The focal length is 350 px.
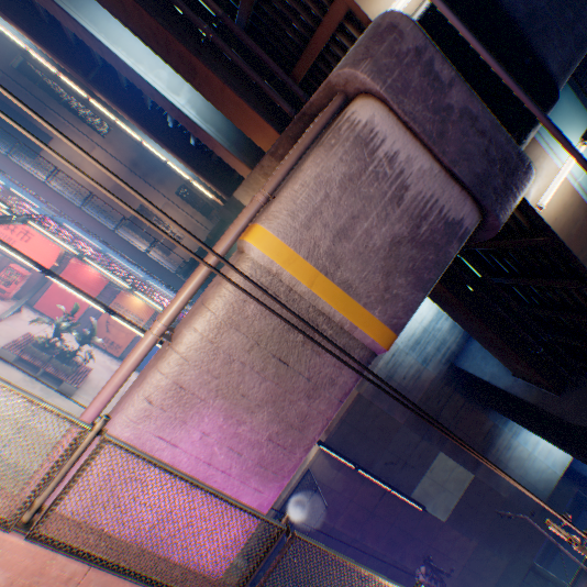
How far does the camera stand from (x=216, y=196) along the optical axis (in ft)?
98.3

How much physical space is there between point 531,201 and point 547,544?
231 feet

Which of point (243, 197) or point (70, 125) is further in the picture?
point (70, 125)

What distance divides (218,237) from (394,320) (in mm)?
30647

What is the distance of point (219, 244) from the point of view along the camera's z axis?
5.72m

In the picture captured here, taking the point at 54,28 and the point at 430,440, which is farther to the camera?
the point at 54,28

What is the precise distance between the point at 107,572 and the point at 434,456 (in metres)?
18.8

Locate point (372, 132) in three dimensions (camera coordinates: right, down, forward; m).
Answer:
(1.29, -2.64, 5.55)

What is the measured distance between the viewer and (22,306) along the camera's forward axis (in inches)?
863

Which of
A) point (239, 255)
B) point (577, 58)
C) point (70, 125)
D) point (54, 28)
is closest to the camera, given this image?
point (239, 255)

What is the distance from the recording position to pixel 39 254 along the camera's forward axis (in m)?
23.1

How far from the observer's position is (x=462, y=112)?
5.81 m

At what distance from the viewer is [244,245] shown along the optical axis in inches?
221

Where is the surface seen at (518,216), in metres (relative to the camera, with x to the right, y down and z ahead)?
(5.66, -1.96, 8.55)

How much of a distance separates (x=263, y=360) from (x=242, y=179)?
2131 cm

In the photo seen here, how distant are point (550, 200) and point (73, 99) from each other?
4986 cm

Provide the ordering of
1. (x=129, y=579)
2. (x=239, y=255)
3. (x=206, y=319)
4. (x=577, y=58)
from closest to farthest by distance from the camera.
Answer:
1. (x=129, y=579)
2. (x=206, y=319)
3. (x=239, y=255)
4. (x=577, y=58)

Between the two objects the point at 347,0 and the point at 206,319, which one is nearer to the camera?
the point at 206,319

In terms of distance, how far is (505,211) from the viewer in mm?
6401

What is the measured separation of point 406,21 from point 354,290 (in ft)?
14.6

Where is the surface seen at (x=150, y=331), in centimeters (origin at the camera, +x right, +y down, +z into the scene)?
(-224, 57, 564)

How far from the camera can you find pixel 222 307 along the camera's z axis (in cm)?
548

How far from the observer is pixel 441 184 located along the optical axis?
6013mm
